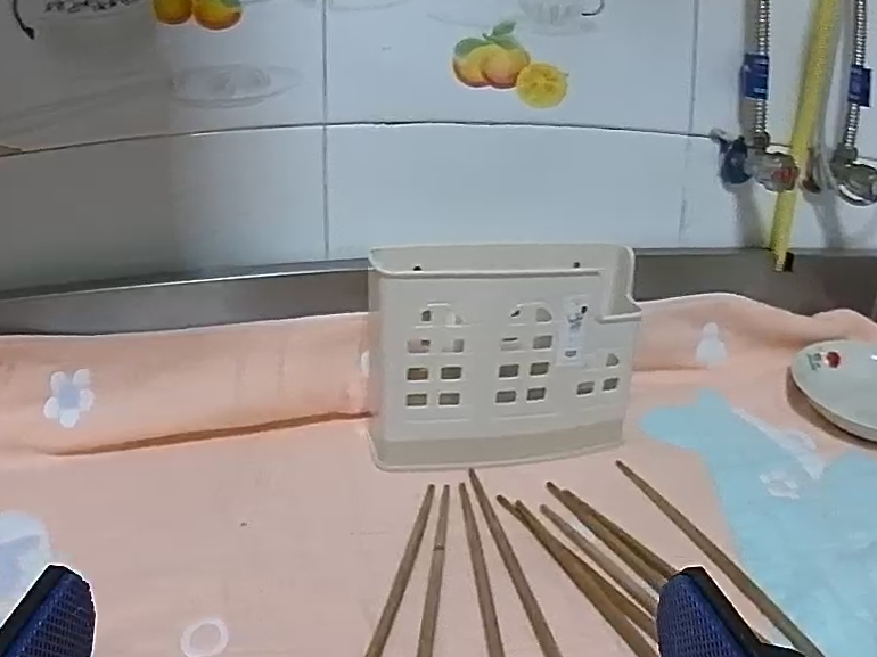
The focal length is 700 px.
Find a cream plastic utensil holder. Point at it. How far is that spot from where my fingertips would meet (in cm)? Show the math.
Where the fingertips would meet: at (373, 558), depth ≈ 13.1 cm
Cream plastic utensil holder: at (503, 352), depth ≈ 45.7 cm
Forward = object depth − fingertip depth = 45.7 − 13.1 = 32.6 cm
Right of the fingertips ≈ 8.5 cm
Down from the fingertips ≈ -5.0 cm
Total distance = √(forward² + right² + down²) = √(32.6² + 8.5² + (-5.0)²) = 34.1 cm
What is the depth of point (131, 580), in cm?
37.4
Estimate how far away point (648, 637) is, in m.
0.33
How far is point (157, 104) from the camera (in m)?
0.47
